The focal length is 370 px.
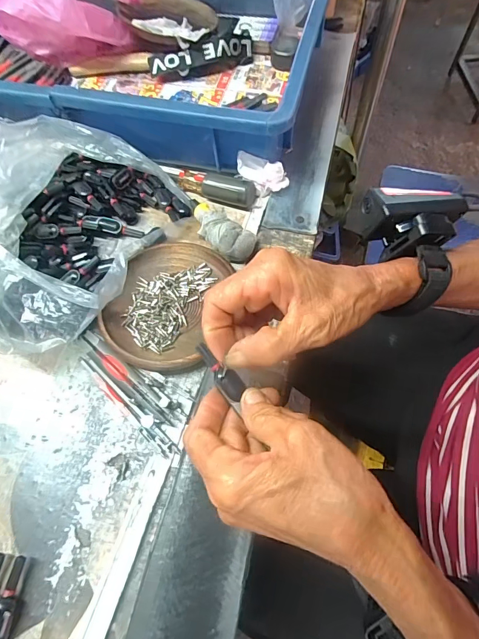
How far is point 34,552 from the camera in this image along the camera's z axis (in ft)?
0.808

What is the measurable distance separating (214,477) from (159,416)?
0.105m

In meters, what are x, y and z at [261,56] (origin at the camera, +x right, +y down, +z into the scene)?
(0.029, -0.325, 0.458)

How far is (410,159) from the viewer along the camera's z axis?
4.143 ft

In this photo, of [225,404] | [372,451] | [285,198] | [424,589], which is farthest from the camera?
[372,451]

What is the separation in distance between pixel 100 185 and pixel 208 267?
0.463 ft

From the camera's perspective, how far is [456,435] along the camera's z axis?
0.950 ft

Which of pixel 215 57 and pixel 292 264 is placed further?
pixel 215 57

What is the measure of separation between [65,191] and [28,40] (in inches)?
9.02

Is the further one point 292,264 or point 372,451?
point 372,451

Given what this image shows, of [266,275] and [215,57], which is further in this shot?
[215,57]

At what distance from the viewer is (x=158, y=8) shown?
46.4 cm

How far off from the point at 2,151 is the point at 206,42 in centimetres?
26.4

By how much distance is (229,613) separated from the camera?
214mm

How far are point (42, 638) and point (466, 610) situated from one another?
0.234 metres

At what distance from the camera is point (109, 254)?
0.353 metres

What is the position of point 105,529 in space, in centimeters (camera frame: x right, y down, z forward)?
(-8.7, 13.8, 24.8)

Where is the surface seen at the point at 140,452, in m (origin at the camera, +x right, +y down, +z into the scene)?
(-0.070, 0.095, 0.270)

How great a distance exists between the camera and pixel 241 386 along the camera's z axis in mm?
228

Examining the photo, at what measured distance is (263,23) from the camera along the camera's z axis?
1.515 feet

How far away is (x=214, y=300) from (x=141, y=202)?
0.683ft

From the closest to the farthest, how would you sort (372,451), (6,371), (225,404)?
(225,404) < (6,371) < (372,451)

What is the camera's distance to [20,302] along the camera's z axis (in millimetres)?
286
